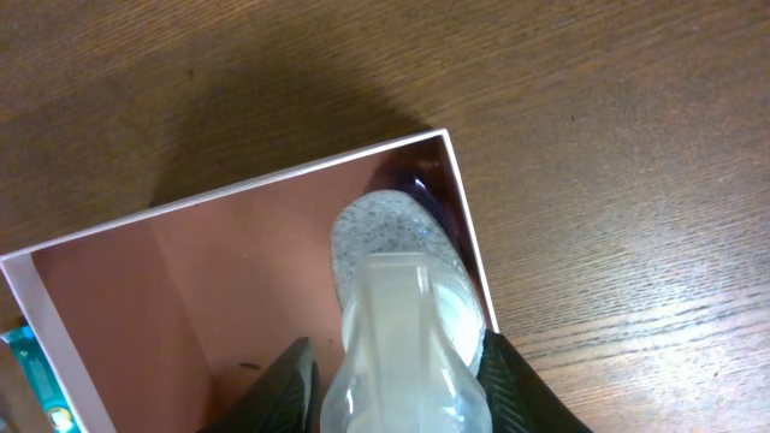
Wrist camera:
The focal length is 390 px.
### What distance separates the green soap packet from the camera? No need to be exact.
0.27 meters

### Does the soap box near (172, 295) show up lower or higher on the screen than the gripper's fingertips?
higher

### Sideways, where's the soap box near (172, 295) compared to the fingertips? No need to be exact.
left by 0.14 meters

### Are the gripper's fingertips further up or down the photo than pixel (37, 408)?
up

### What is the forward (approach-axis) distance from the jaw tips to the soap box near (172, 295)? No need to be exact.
0.14 meters

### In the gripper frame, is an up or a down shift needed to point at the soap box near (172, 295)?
down

